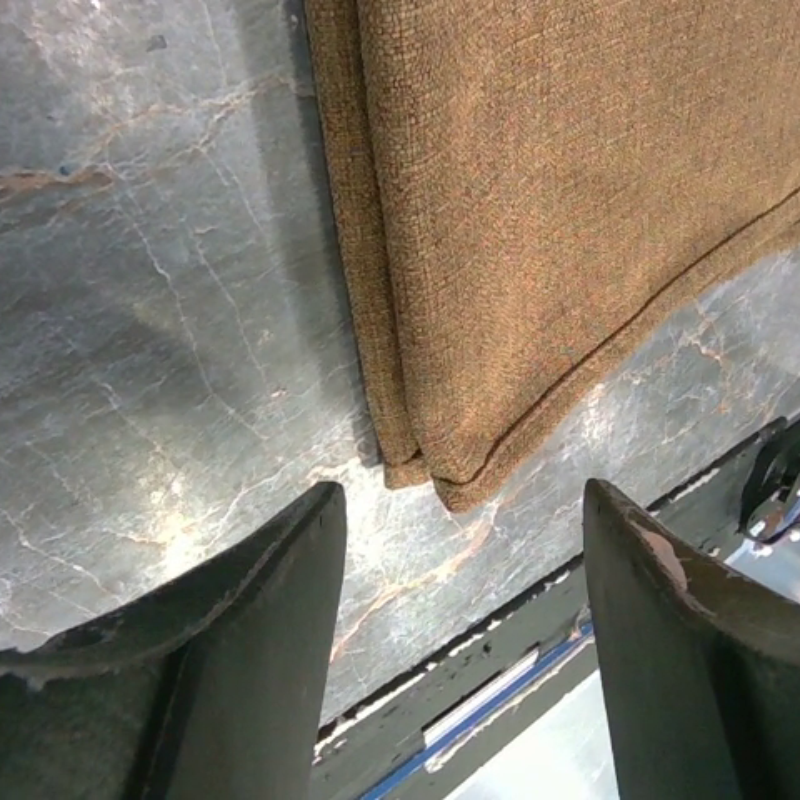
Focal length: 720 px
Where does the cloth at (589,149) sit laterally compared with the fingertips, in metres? 0.032 m to the right
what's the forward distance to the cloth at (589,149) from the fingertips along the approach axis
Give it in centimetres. approx. 7.9 cm
